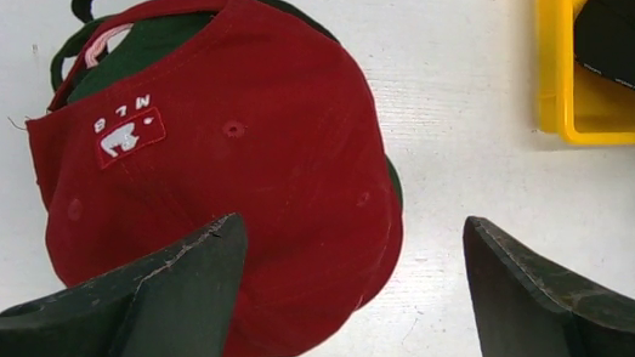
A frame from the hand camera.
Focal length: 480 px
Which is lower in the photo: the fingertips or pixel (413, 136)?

the fingertips

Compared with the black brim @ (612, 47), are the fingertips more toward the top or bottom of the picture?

bottom

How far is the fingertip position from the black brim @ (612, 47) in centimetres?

around 43.7 cm

